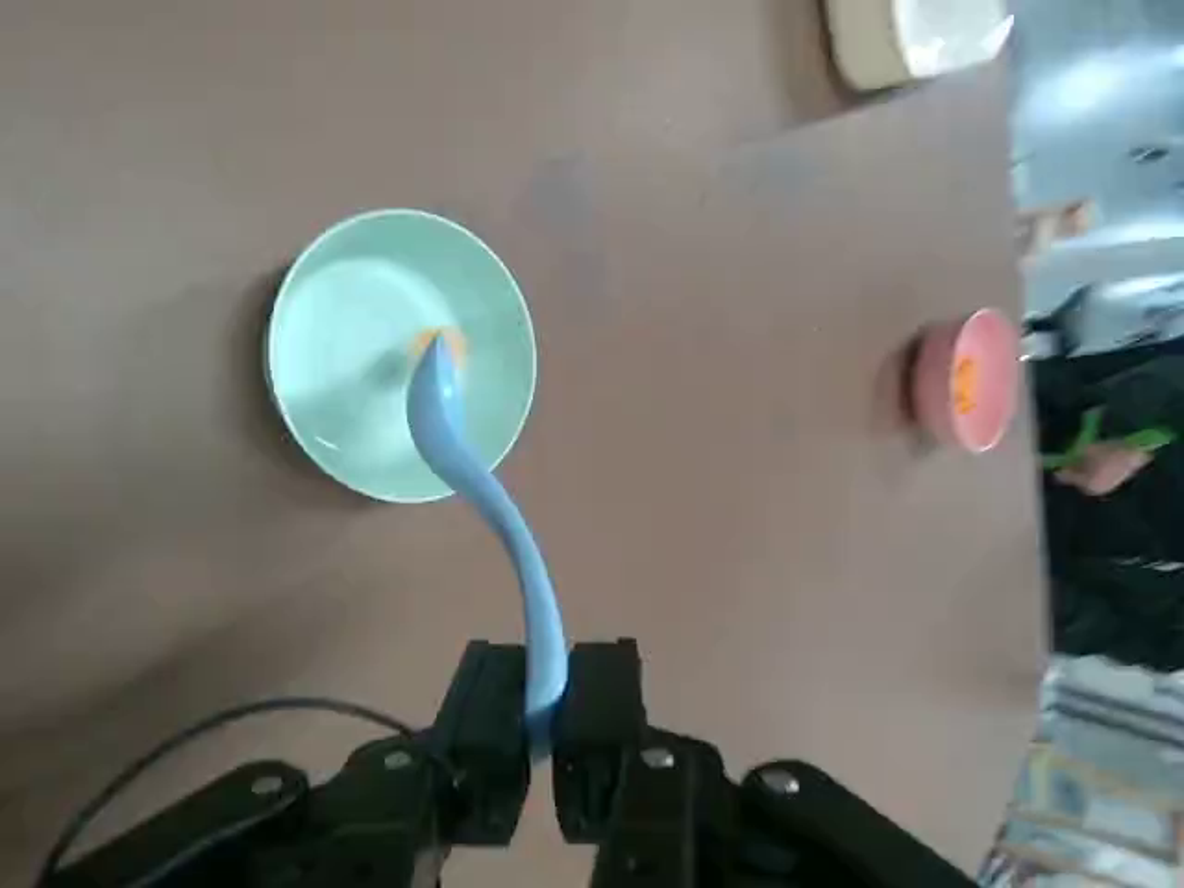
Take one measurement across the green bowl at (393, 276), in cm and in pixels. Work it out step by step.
Physical span ≈ 11.6 cm
Edge pixels: (287, 423), (515, 284)
Span in pixels = √((515 - 287)² + (423 - 284)²) = 267 px
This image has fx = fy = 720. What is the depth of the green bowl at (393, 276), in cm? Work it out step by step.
Depth = focal length · physical span / span in pixels = 720 · 11.6 / 267 = 31.3 cm
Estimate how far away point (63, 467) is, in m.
0.255
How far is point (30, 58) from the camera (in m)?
0.243
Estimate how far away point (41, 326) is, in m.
0.248
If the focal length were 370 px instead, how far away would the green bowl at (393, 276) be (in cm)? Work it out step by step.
Depth = focal length · physical span / span in pixels = 370 · 11.6 / 267 = 16.1 cm
